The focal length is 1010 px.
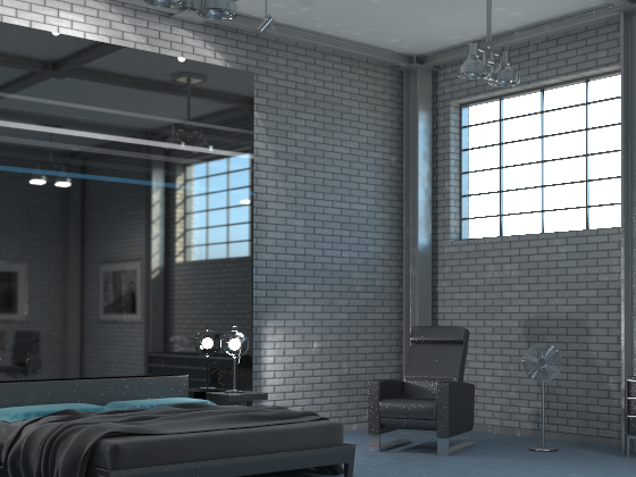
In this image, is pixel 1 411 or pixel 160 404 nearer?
pixel 1 411

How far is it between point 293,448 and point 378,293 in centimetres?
404

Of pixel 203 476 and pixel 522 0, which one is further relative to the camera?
pixel 522 0

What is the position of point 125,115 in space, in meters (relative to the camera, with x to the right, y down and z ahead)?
(-1.64, -1.05, 8.86)

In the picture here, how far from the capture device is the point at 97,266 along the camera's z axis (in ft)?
28.2

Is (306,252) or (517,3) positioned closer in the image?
(517,3)

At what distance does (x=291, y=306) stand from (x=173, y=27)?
9.34 ft

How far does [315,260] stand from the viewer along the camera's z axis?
10.2 meters

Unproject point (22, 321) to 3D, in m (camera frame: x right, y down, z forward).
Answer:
(-2.35, 0.67, 8.17)

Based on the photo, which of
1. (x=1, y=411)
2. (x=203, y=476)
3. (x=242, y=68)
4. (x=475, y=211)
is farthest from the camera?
(x=475, y=211)

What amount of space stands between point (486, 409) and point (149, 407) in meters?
3.76

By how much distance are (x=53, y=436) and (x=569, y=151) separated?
571 cm

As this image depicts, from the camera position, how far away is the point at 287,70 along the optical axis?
10159 mm

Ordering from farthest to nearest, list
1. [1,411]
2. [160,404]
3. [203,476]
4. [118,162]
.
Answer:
[118,162]
[160,404]
[1,411]
[203,476]

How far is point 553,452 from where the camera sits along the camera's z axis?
8586mm

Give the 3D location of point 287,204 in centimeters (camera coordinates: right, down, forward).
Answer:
(-29, -33, 1006)

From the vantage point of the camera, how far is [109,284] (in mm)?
8658

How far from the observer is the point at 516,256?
394 inches

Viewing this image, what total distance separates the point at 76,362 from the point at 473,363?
4110mm

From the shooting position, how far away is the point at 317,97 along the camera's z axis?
34.0ft

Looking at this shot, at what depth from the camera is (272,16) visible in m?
9.64

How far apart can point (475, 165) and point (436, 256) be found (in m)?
1.06

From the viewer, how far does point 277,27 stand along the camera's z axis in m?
9.85
